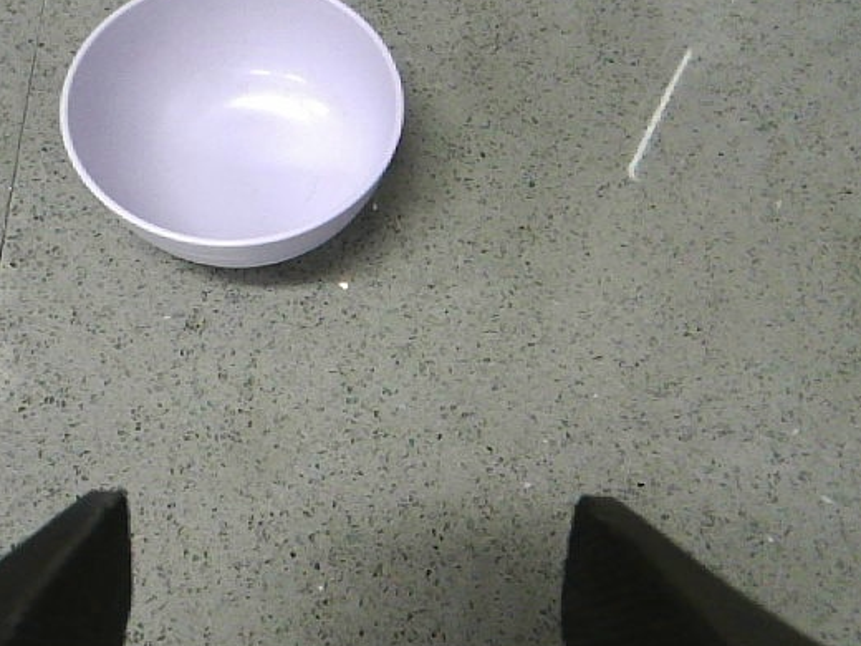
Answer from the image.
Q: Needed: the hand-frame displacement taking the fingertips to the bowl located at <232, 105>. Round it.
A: 5 cm left, 4 cm up and 29 cm forward.
